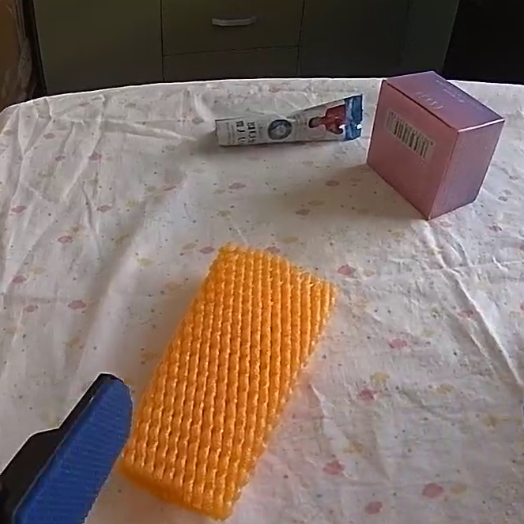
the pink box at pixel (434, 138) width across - 95 mm.
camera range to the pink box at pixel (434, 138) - 313 mm.
